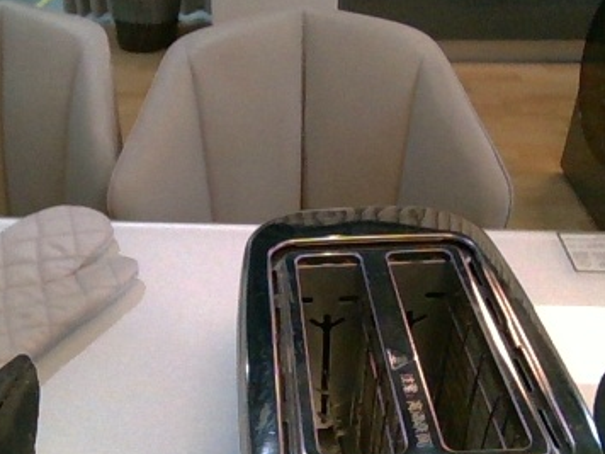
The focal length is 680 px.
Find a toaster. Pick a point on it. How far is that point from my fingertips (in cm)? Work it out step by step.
Where the fingertips would meet: pixel (313, 384), depth: about 10.0 cm
Toaster: pixel (422, 380), depth: about 30.9 cm
Ahead = object depth - fingertip depth = 30.9 - 10.0 = 20.9 cm
Right of the fingertips: about 6.6 cm
Down from the fingertips: about 4.5 cm
Total distance = sqrt(ahead^2 + right^2 + down^2) = sqrt(20.9^2 + 6.6^2 + 4.5^2) = 22.4 cm
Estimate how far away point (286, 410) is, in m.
0.29
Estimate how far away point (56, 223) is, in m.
0.72
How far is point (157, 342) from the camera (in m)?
0.61
